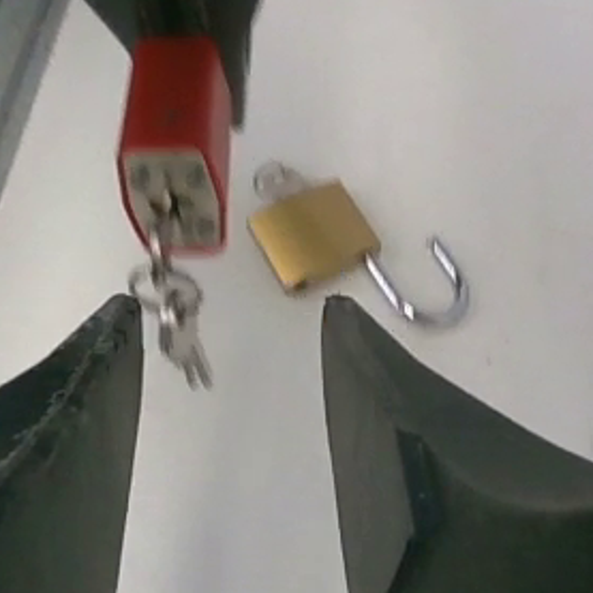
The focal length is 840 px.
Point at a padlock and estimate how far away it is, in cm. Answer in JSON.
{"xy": [311, 232], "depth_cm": 36.7}
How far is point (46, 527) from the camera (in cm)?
7.4
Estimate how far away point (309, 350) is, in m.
0.352
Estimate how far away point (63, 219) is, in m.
0.393
